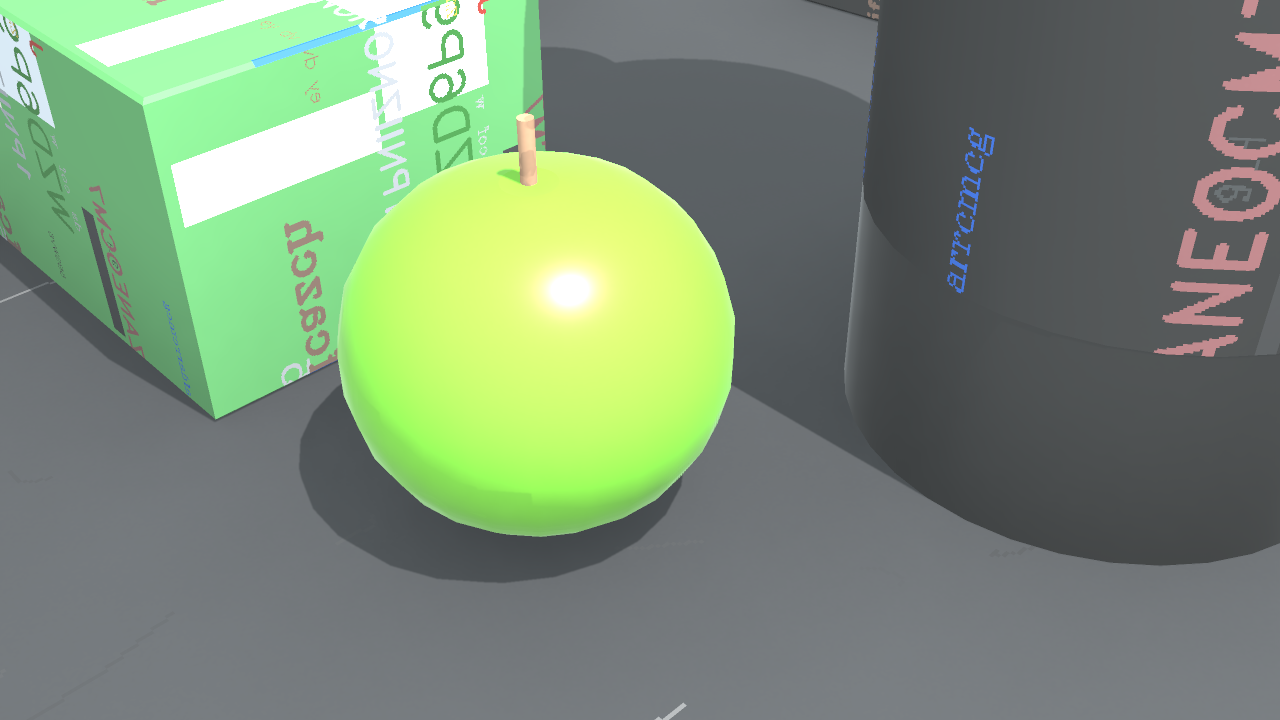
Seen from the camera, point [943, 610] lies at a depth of 211 mm.
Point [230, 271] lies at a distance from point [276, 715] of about 78 mm.
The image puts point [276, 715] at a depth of 195 mm.
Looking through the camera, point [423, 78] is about 248 mm away.
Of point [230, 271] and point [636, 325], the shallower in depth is point [636, 325].
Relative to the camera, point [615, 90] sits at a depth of 357 mm.
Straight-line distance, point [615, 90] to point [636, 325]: 176 mm.
